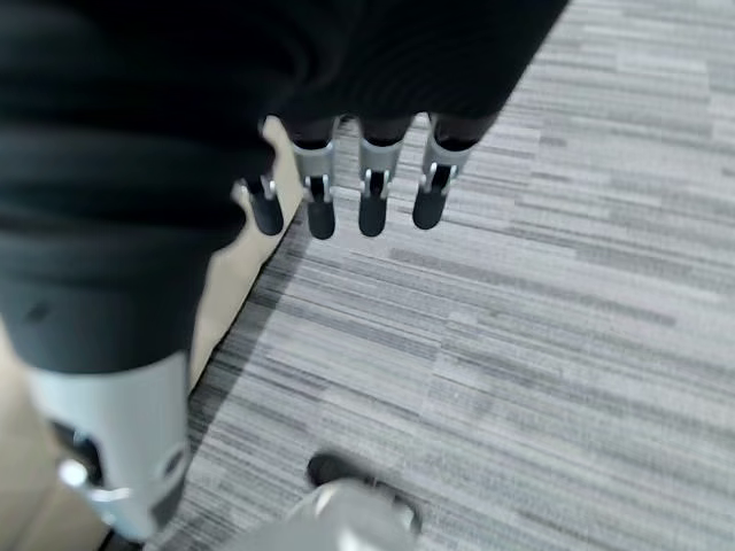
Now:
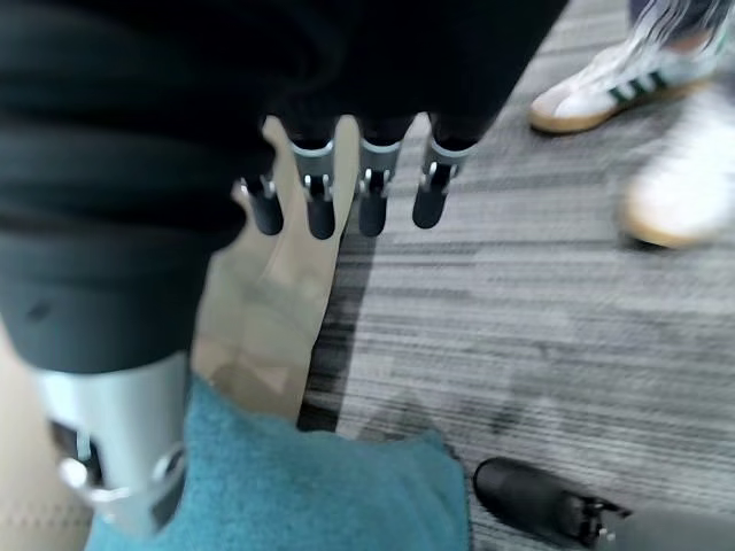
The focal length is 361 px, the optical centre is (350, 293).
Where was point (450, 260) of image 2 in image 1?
[308, 393]
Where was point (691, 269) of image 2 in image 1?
[476, 464]
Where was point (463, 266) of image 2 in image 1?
[315, 403]
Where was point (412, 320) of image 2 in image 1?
[258, 445]
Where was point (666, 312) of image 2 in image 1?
[446, 497]
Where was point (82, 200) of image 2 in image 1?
on the gripper
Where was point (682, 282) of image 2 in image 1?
[466, 474]
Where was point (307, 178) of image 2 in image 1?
on the gripper
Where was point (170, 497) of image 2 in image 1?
on the gripper
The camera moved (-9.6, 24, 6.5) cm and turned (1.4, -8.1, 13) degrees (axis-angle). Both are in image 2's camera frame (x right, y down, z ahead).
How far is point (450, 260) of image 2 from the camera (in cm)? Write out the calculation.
Match in image 1: (308, 393)
Lens distortion: small
Corrected for the turn = (308, 393) rotated by (-1.4, 8.1, -13) degrees = (383, 403)
Disparity in y = 403 - 260 = 143 px
Pixels from centre = 403 - 293 = 110 px
Depth = (focal length · move down - pixels from centre · move ahead) / disparity = (361 · 24 - 110 · 6.5) / 143 = (8664 - 715) / 143 = 7949 / 143 = 55.6 cm
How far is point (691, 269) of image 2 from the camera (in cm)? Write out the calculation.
Match in image 1: (476, 464)
Lens distortion: small
Corrected for the turn = (476, 464) rotated by (-1.4, 8.1, -13) degrees = (579, 446)
Disparity in y = 446 - 269 = 177 px
Pixels from centre = 446 - 293 = 153 px
Depth = (focal length · move down - pixels from centre · move ahead) / disparity = (361 · 24 - 153 · 6.5) / 177 = (8664 - 994.5) / 177 = 7669.5 / 177 = 43.3 cm
